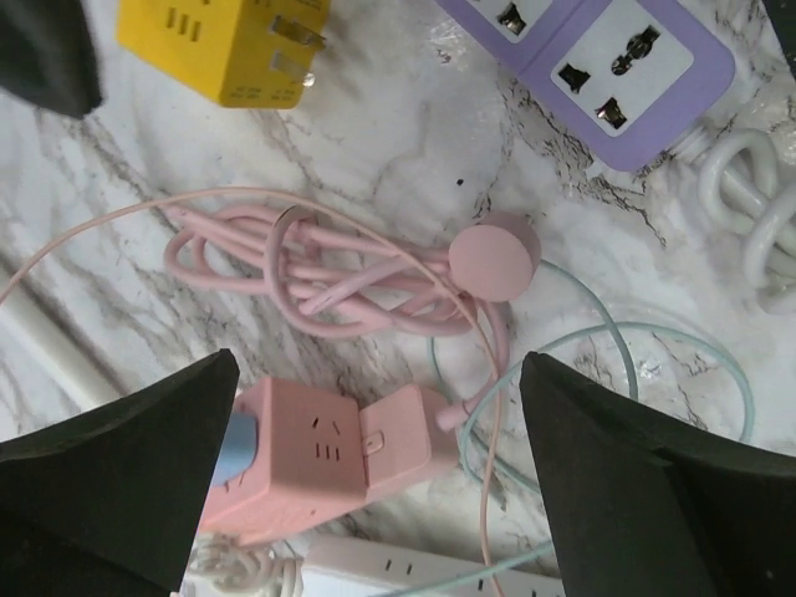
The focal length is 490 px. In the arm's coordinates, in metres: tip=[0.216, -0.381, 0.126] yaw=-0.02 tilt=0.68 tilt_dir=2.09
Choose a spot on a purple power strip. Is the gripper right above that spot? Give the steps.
Purple power strip: at (535, 56)
Going straight down, the gripper lands at: (461, 292)
Offset right in the image ≈ 0.029 m
Offset up in the image ≈ 0.095 m
Image right, in the arm's axes = (cos(yaw), sin(yaw)) = (cos(-0.02), sin(-0.02)) = (1.000, -0.020)
Image up, in the arm's axes = (-sin(yaw), cos(yaw)) = (0.020, 1.000)
Move = offset right · image right + offset up · image up = 0.029 · (1.000, -0.020) + 0.095 · (0.020, 1.000) = (0.031, 0.094) m
Goal = tip + move = (0.216, -0.381) + (0.031, 0.094) = (0.247, -0.287) m
Length of the move = √(0.031² + 0.094²) = 0.099 m
Lined up (within 0.02 m)? 0.099 ≥ 0.02, so no
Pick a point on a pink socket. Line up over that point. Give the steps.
Pink socket: at (493, 255)
Going straight down, the gripper lands at: (461, 292)
Offset right in the image ≈ 0.018 m
Offset up in the image ≈ 0.021 m
Image right, in the arm's axes = (cos(yaw), sin(yaw)) = (cos(-0.02), sin(-0.02)) = (1.000, -0.020)
Image up, in the arm's axes = (-sin(yaw), cos(yaw)) = (0.020, 1.000)
Move = offset right · image right + offset up · image up = 0.018 · (1.000, -0.020) + 0.021 · (0.020, 1.000) = (0.018, 0.021) m
Goal = tip + move = (0.216, -0.381) + (0.018, 0.021) = (0.234, -0.360) m
Length of the move = √(0.018² + 0.021²) = 0.028 m
Lined up before the move (within 0.02 m)? 0.028 ≥ 0.02, so no
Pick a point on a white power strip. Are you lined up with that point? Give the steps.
White power strip: at (343, 566)
Going straight down, the gripper lands at: (461, 292)
Offset right in the image ≈ -0.063 m
Offset up in the image ≈ -0.173 m
Image right, in the arm's axes = (cos(yaw), sin(yaw)) = (cos(-0.02), sin(-0.02)) = (1.000, -0.020)
Image up, in the arm's axes = (-sin(yaw), cos(yaw)) = (0.020, 1.000)
Move = offset right · image right + offset up · image up = -0.063 · (1.000, -0.020) + (-0.173) · (0.020, 1.000) = (-0.066, -0.172) m
Goal = tip + move = (0.216, -0.381) + (-0.066, -0.172) = (0.150, -0.553) m
Length of the move = √((-0.066)² + (-0.172)²) = 0.184 m
Lined up (within 0.02 m)? 0.184 ≥ 0.02, so no
